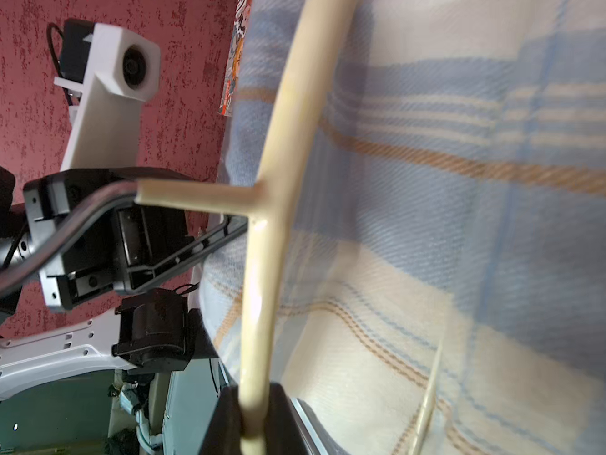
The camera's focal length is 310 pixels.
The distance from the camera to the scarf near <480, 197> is 5.4 in.
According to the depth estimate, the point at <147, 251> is 6.0 in from the camera.
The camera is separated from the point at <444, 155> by 6.0 in.
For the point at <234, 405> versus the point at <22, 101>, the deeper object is the point at <22, 101>.
